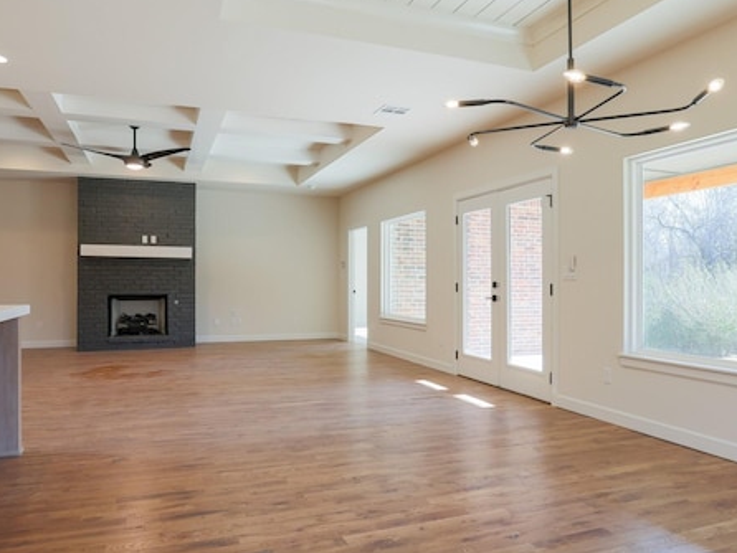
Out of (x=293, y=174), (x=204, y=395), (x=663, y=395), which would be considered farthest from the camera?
(x=293, y=174)

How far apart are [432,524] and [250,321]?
25.0ft

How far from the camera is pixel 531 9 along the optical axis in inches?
146

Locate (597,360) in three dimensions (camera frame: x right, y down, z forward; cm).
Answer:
(183, 68, 427)

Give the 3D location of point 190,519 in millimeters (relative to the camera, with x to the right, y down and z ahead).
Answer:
(-824, 1125, 2434)

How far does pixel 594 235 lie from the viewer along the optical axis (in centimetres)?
428

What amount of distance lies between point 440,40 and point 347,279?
20.5ft

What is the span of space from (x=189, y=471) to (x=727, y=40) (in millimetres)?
4173

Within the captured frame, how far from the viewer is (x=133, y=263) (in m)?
8.49

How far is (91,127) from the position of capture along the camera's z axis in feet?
21.0

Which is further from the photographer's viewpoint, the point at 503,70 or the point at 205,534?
the point at 503,70

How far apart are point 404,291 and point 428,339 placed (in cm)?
106

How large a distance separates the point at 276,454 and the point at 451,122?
3619 millimetres

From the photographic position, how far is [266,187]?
8.89 metres

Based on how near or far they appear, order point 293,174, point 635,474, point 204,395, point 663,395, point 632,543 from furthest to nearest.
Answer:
point 293,174
point 204,395
point 663,395
point 635,474
point 632,543

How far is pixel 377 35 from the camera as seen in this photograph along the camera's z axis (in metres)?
3.63

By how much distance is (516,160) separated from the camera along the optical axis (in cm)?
514

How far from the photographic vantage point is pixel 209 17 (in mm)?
3250

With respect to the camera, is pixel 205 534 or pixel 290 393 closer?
pixel 205 534

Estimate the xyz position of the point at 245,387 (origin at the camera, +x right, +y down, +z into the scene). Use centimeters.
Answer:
(-127, 114, 544)

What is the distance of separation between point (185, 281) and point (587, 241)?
6.56m

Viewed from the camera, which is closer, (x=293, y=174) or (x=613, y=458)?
(x=613, y=458)

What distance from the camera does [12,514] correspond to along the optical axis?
2.46 meters
